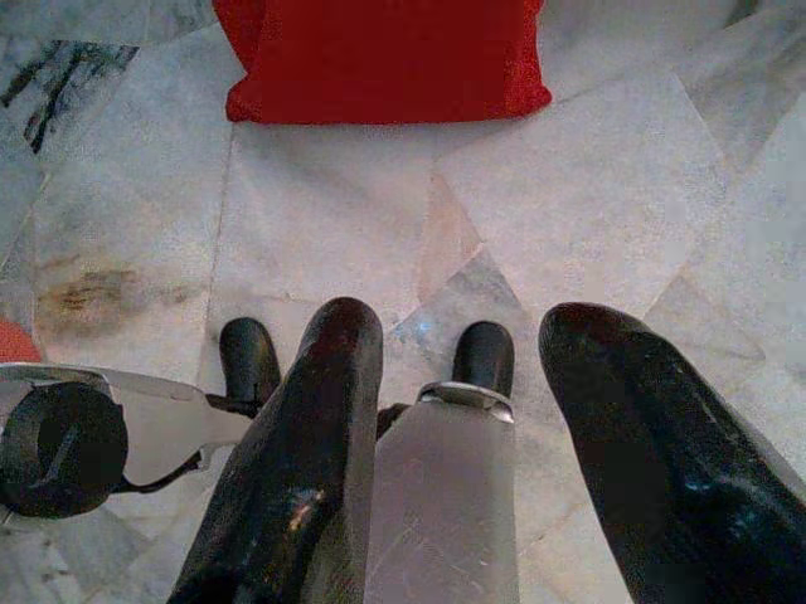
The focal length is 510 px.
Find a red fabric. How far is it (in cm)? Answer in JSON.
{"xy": [325, 62], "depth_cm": 51.5}
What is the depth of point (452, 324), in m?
0.636
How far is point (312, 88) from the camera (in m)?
0.556
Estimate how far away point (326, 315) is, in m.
0.091
